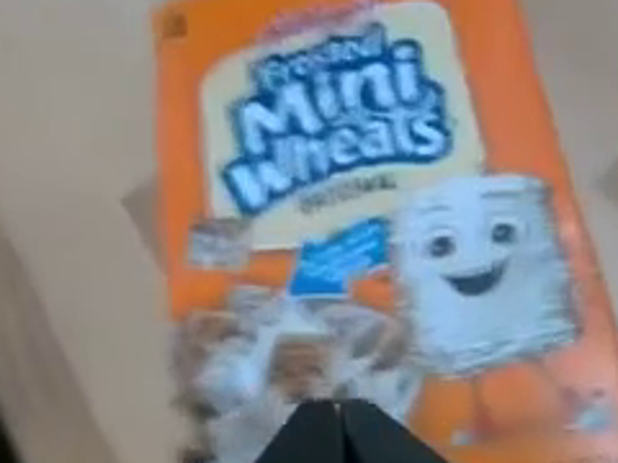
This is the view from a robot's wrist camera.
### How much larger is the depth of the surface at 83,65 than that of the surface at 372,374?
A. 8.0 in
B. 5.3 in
B

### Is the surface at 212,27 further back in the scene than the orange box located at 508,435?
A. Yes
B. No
A

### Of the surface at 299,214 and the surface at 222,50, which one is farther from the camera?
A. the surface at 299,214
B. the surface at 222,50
B

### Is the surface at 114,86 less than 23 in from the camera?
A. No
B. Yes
B

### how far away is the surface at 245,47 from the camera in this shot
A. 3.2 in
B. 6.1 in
B

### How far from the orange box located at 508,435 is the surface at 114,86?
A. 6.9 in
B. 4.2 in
A

